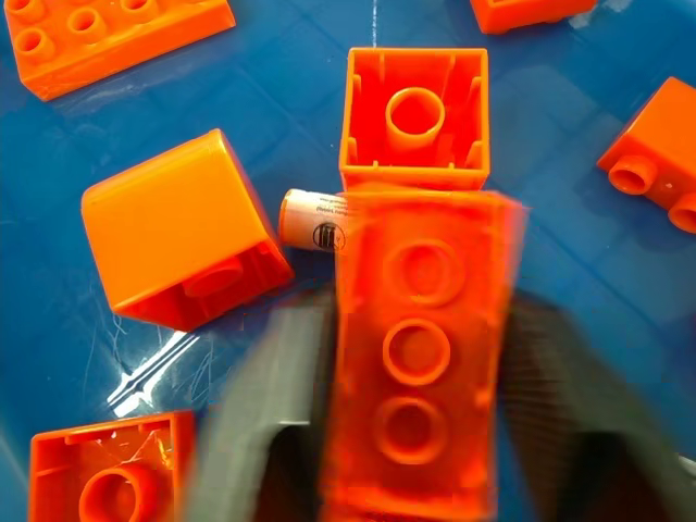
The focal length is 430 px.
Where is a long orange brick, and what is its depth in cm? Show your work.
Position in the image: (420, 347)
Opposite edges: (339, 351), (497, 361)
Size in the image = sqrt((497 - 339)^2 + (361 - 351)^2) = 158 px
True size ≈ 2.9 cm
Depth = focal length * true size / size in the image = 430 * 2.9 / 158 = 7.9 cm
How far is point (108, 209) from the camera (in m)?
0.088
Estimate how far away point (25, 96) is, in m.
0.135
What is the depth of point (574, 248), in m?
0.111
